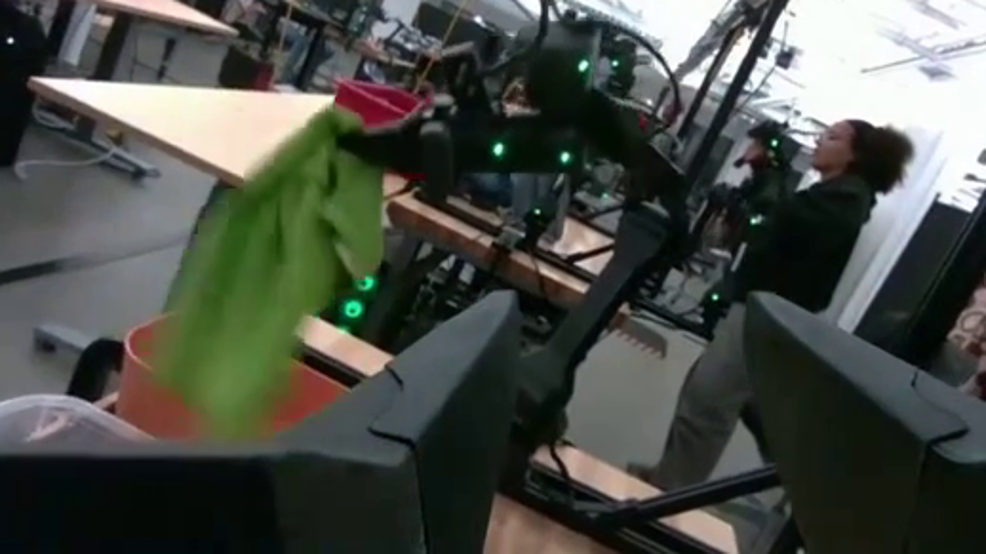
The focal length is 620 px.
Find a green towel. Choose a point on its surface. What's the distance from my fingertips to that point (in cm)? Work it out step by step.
Where the fingertips would meet: at (639, 324), depth ≈ 11.0 cm
Green towel: at (288, 240), depth ≈ 51.5 cm
Forward = object depth - fingertip depth = 51.5 - 11.0 = 40.5 cm
Right of the fingertips ≈ -25.7 cm
Down from the fingertips ≈ 0.1 cm
Total distance = √(forward² + right² + down²) = √(40.5² + (-25.7)² + 0.1²) = 48.0 cm
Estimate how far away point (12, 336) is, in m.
1.83
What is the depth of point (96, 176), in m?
3.01
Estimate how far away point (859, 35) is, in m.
4.77
